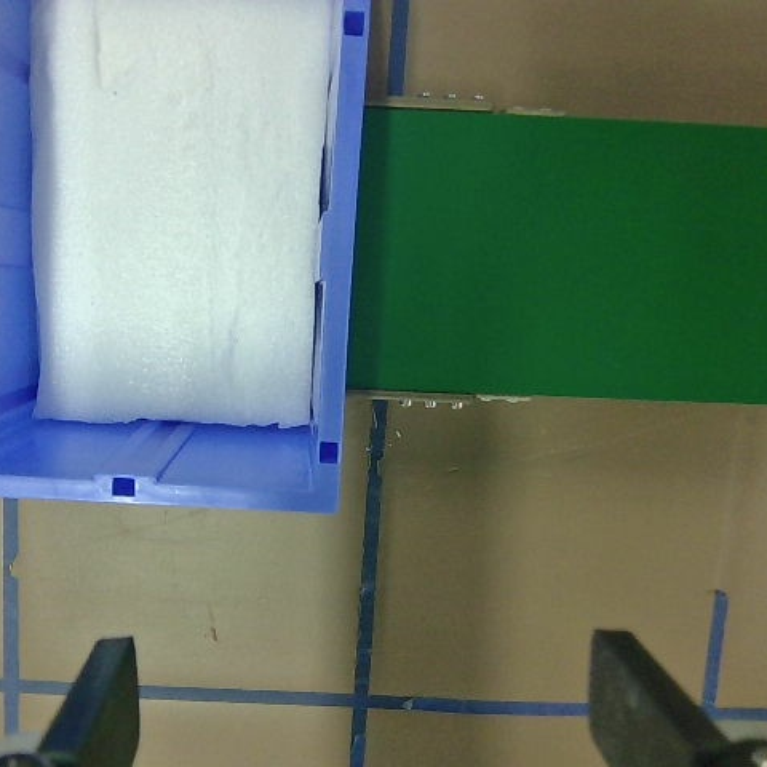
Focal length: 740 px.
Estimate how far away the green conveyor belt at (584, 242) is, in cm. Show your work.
Real size ≈ 14.6 cm
Edges: (577, 395), (590, 119)
Apparent size = sqrt((590 - 577)^2 + (395 - 119)^2) = 276 px
Distance = focal length * real size / apparent size = 740 * 14.6 / 276 = 39.1 cm
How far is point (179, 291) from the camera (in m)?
0.438
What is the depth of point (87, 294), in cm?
43.8
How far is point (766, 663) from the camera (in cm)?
50.7
